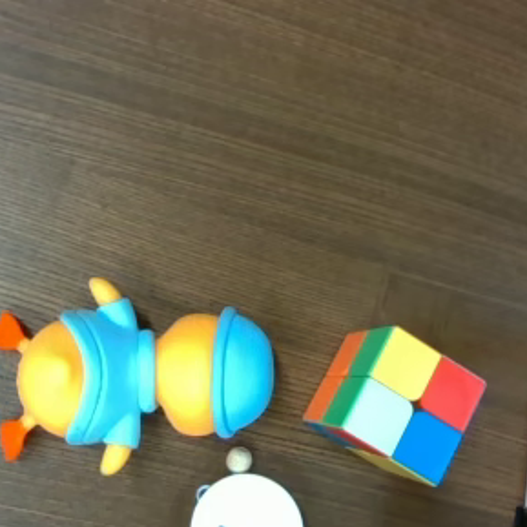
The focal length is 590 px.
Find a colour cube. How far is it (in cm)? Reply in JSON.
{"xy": [394, 405], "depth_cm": 24.2}
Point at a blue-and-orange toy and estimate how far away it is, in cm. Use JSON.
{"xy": [134, 372], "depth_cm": 23.5}
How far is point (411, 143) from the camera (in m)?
0.31
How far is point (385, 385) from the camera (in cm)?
24.2
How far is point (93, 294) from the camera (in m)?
0.25
